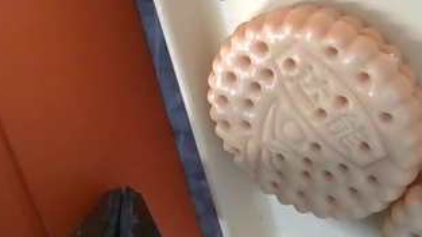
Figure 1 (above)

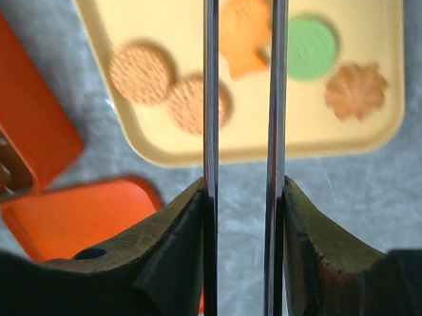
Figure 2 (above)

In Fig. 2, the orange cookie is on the left.
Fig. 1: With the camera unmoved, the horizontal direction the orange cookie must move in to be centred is left.
